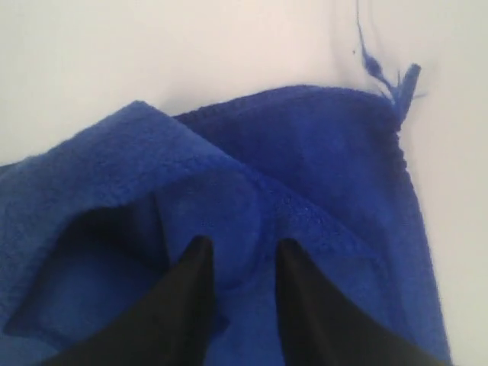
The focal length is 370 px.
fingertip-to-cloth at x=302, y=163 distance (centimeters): 5.4
